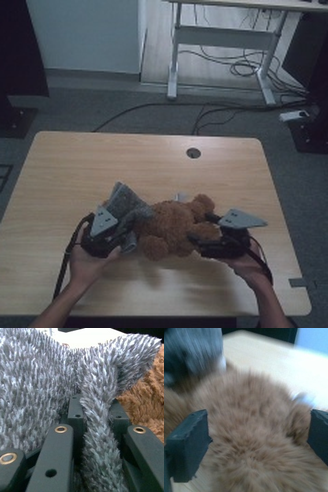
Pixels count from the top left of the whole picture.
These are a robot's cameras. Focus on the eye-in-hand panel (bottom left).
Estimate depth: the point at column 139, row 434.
7.0 centimeters.

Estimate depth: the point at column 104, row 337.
50.5 centimeters.

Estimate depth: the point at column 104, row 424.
8.0 centimeters.

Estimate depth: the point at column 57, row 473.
5.2 centimeters.

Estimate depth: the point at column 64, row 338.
49.2 centimeters.

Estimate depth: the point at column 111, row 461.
7.3 centimeters.

